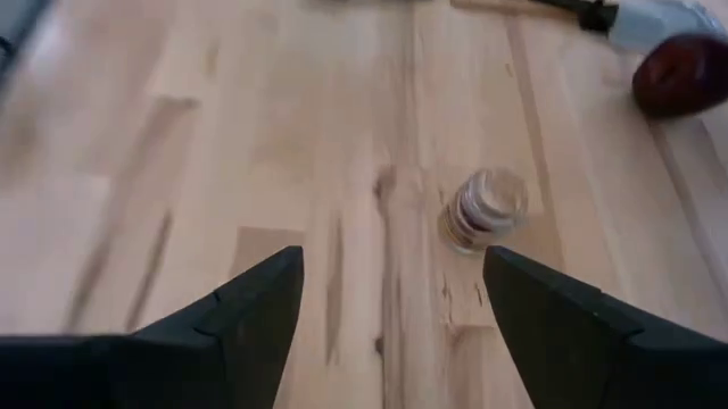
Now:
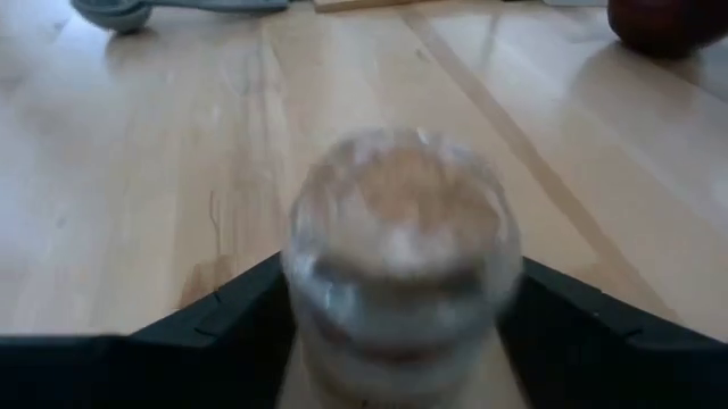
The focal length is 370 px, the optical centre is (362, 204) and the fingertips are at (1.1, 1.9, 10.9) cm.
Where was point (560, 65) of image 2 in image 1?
[586, 99]
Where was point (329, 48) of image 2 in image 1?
[454, 42]
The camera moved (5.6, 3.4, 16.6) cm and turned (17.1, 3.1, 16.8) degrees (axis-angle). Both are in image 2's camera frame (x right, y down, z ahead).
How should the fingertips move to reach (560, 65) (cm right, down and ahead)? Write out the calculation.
Same point in image 1: (586, 99)
Lens distortion: small
Without the rotation = (586, 99) rotated by (-17.1, -3.1, -16.8) degrees = (527, 160)
Shift in y = 160 - 65 = 95 px
Pixels from centre = 160 - 204 = -44 px
Depth = (focal length * move down - pixels from centre * move ahead) / shift = (370 * 3.4 - (-44) * 16.6) / 95 = (1258 - (-730.4)) / 95 = 1988.4 / 95 = 20.9 cm
Right of the camera = (x - centre x) * depth / focal length = (560 - 362) * 20.9 / 370 = 11.2 cm
Down from the camera = (y - centre y) * depth / focal length = (65 - 204) * 20.9 / 370 = -7.9 cm
Offset = (right, down, depth) - fingertips = (11.2, -7.9, 20.9) - (1.1, 1.9, 10.9) = (10.1, -9.8, 10.0) cm
Between the fingers? no
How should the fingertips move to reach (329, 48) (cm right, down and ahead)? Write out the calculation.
Same point in image 1: (454, 42)
Lens distortion: small
Without the rotation = (454, 42) rotated by (-17.1, -3.1, -16.8) degrees = (396, 146)
Shift in y = 146 - 48 = 98 px
Pixels from centre = 146 - 204 = -58 px
Depth = (focal length * move down - pixels from centre * move ahead) / shift = (370 * 3.4 - (-58) * 16.6) / 98 = (1258 - (-962.8)) / 98 = 2220.8 / 98 = 22.7 cm
Right of the camera = (x - centre x) * depth / focal length = (329 - 362) * 22.7 / 370 = -2.0 cm
Down from the camera = (y - centre y) * depth / focal length = (48 - 204) * 22.7 / 370 = -9.6 cm
Offset = (right, down, depth) - fingertips = (-2.0, -9.6, 22.7) - (1.1, 1.9, 10.9) = (-3.1, -11.5, 11.8) cm
Between the fingers? no
